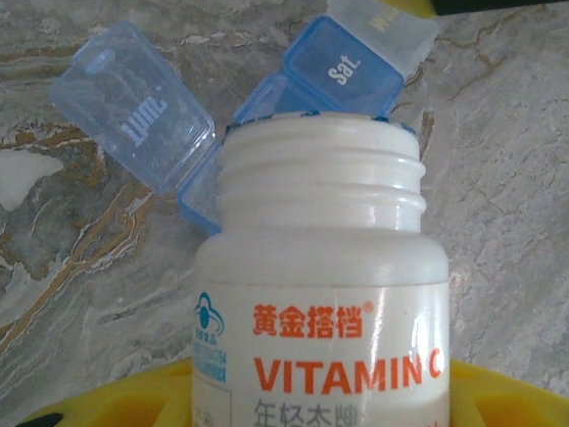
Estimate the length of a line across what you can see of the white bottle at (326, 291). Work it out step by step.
Real size ≈ 4.2 cm
Opposite edges: (194, 291), (448, 291)
Apparent size = 448 - 194 = 254 px
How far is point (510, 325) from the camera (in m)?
0.16
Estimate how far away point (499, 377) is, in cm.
7.8
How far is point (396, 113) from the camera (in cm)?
16.7
